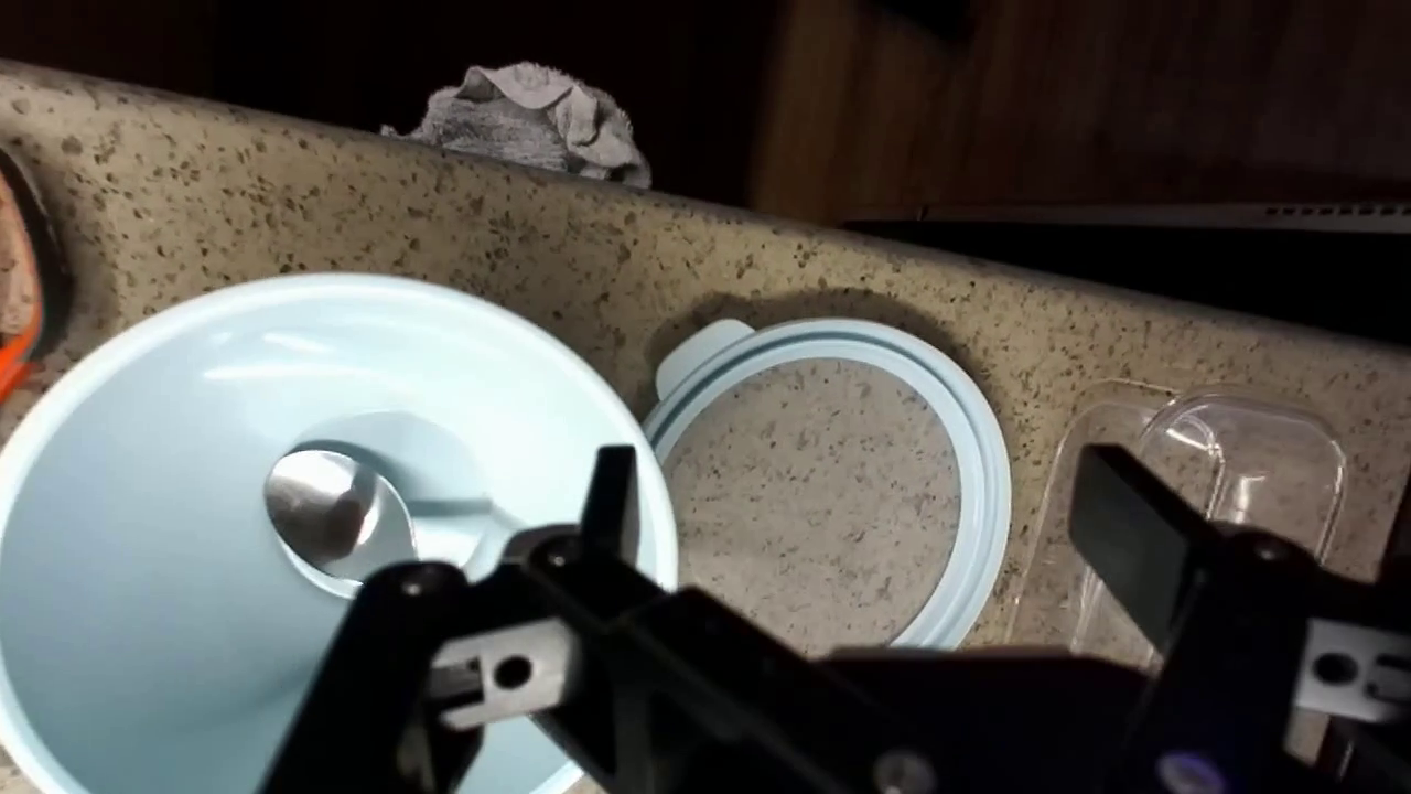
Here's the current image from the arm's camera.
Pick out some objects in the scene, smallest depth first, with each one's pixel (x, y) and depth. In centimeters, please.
- orange and black object: [25, 227]; 24.1 cm
- light blue bowl: [158, 634]; 25.3 cm
- metal spoon: [336, 512]; 28.1 cm
- clear lid with blue rim: [832, 483]; 35.8 cm
- gray cloth: [530, 115]; 38.0 cm
- clear plastic container: [1237, 457]; 42.4 cm

